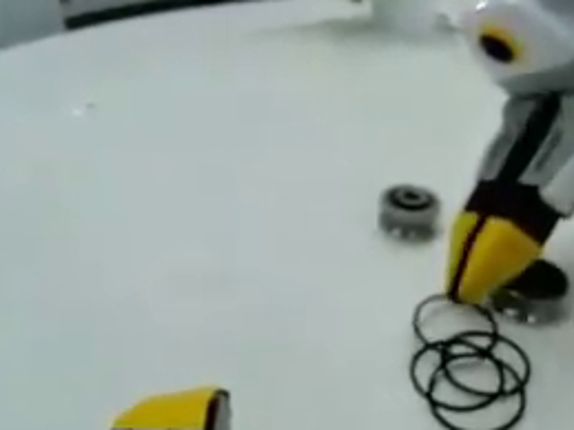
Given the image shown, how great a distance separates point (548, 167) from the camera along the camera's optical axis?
205 mm

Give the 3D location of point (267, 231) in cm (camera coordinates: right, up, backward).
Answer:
(-1.3, -1.1, -30.9)

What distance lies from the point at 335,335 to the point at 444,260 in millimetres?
91

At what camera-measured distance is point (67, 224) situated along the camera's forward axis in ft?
1.042

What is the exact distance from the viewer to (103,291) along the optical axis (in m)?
0.261

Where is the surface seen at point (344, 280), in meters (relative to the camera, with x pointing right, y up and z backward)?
(0.032, -0.037, -0.265)

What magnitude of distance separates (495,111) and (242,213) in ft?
1.126

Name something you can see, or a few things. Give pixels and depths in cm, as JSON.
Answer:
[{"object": "white table", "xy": [38, 229], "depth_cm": 31.4}, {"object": "metal wheel", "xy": [537, 289], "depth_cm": 22.0}]

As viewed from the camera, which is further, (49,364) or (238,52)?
(238,52)

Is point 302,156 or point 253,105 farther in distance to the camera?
point 253,105

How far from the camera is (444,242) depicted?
29.1 centimetres

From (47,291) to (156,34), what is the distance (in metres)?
0.751

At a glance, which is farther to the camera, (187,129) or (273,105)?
(273,105)

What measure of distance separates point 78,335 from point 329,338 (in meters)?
0.135

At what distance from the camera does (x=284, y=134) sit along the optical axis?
1.458 ft

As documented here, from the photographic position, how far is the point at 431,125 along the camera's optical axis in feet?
1.515

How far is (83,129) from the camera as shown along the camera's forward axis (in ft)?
1.533

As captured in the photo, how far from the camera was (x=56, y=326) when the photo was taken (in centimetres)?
23.6
